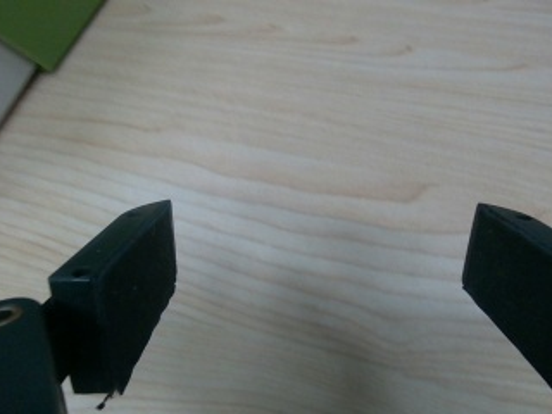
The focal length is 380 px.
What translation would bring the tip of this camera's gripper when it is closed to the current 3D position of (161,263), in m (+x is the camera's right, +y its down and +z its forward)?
(-0.038, 0.007, -0.023)

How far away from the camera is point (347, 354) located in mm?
137

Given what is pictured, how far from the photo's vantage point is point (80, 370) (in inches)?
2.69

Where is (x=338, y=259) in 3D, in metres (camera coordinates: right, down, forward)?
(0.026, 0.022, 0.155)

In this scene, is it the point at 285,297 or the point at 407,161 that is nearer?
the point at 285,297

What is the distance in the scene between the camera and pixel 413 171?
0.578ft

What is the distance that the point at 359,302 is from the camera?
5.75 inches

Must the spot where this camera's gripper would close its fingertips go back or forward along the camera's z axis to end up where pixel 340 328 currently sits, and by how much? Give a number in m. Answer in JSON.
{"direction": "forward", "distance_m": 0.029}

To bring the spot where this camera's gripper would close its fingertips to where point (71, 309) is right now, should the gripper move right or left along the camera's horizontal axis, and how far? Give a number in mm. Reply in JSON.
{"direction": "left", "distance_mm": 46}

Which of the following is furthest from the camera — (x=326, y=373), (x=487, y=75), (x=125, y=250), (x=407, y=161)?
(x=487, y=75)

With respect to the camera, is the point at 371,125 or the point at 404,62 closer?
the point at 371,125

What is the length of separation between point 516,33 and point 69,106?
0.264 m

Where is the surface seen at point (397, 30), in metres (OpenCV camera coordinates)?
(0.075, -0.109, 0.229)

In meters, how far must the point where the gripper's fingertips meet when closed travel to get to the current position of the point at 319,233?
0.050

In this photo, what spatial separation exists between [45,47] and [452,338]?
0.243m

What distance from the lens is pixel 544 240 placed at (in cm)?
7.4

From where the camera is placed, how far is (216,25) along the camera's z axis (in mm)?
233

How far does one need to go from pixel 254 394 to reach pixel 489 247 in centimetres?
9.2

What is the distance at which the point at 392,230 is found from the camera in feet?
0.529

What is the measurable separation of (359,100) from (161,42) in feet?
0.407

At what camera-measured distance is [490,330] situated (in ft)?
0.461

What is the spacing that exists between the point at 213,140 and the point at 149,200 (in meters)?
0.043

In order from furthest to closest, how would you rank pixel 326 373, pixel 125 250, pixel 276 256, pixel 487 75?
pixel 487 75
pixel 276 256
pixel 326 373
pixel 125 250

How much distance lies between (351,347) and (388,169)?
8.4cm

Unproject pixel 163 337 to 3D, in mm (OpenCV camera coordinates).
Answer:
(-42, 49, 141)

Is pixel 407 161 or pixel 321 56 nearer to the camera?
pixel 407 161

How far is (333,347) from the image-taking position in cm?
13.8
